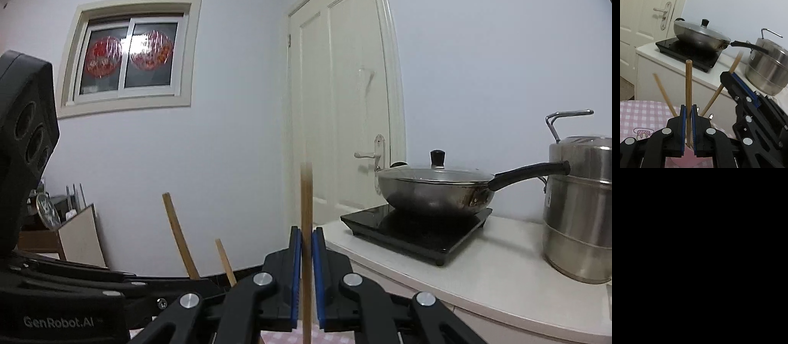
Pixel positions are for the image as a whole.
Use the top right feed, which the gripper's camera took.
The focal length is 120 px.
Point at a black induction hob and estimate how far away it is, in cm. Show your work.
Pixel: (687, 52)
Opposite edges: (655, 43), (715, 63)
Span in the image = sqrt((715 - 655)^2 + (63 - 43)^2) = 63 px
Real span ≈ 27.8 cm
Depth = focal length * real span / span in the image = 120 * 27.8 / 63 = 53.0 cm
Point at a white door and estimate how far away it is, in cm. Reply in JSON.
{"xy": [645, 17], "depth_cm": 94.2}
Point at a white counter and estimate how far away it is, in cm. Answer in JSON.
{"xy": [649, 50], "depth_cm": 52.3}
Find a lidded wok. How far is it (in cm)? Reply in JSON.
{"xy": [699, 36], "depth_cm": 48.6}
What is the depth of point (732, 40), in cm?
77.1
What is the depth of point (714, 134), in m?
0.076
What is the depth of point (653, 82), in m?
0.528
